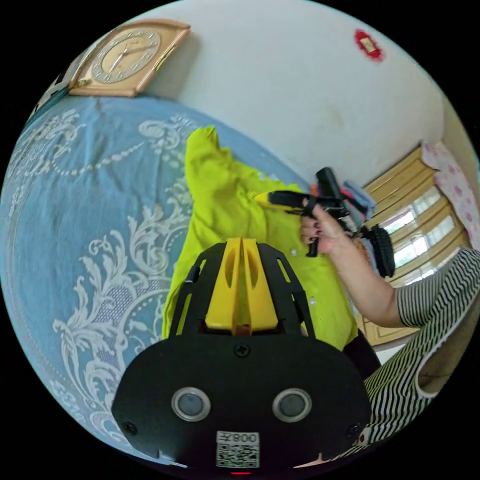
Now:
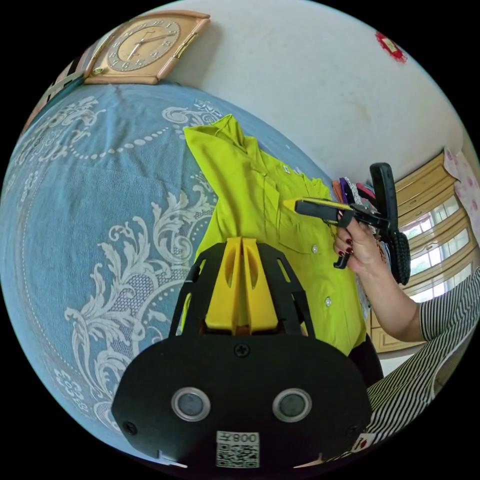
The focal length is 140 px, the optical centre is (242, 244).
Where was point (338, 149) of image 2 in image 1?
[313, 154]
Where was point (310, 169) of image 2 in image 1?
[286, 175]
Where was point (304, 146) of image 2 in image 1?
[279, 153]
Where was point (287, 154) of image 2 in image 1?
[262, 162]
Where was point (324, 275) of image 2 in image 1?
[307, 275]
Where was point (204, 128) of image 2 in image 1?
moved
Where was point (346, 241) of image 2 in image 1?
moved
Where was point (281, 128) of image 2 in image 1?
[256, 137]
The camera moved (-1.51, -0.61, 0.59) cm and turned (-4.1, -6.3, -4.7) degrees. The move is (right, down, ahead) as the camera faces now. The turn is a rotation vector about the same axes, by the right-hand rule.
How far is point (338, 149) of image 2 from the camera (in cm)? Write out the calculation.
Match in image 1: (313, 154)
Lens distortion: too large to triangulate
Depth ≈ 75.1 cm
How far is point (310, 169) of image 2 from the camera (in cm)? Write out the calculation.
Match in image 1: (286, 175)
Lens distortion: too large to triangulate
Depth ≈ 69.1 cm
